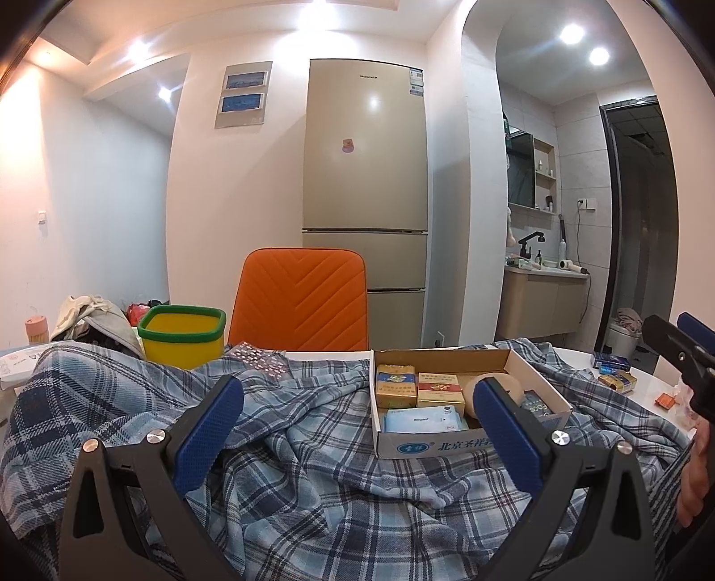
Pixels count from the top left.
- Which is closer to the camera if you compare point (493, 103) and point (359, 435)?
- Point (359, 435)
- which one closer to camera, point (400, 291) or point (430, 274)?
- Point (400, 291)
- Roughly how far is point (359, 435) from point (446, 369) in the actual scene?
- Roughly 7.5 in
